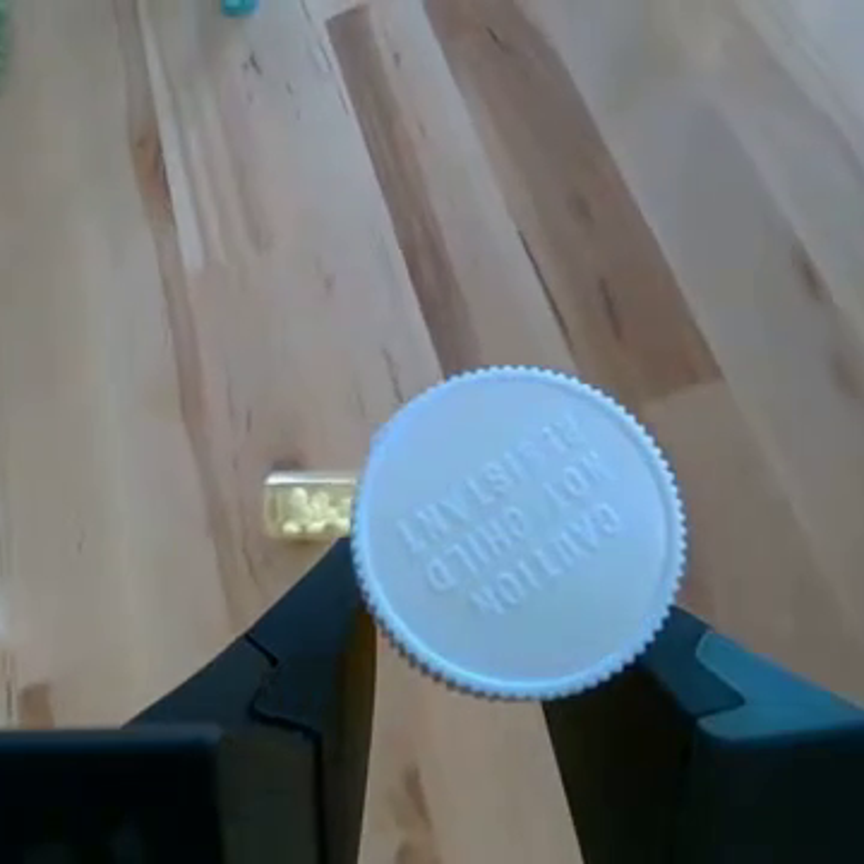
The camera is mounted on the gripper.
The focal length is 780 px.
Tell me how wide the white cap @ (x=517, y=505) is. Answer in inches. 1.1 in.
Give the depth of the white cap @ (x=517, y=505) relative to the camera. Answer in inches. 2.7 in.
